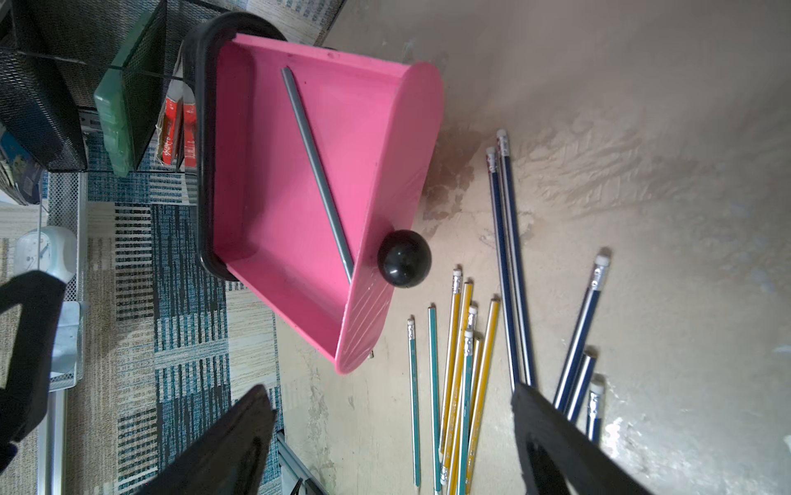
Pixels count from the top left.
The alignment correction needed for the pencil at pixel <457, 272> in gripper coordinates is 5.8 cm right and 4.5 cm down.
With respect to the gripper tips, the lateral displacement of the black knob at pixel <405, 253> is 0.6 cm right.
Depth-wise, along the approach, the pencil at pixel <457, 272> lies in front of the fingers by 15.2 cm.
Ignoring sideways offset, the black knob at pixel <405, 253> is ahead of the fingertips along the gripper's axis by 6.9 cm.
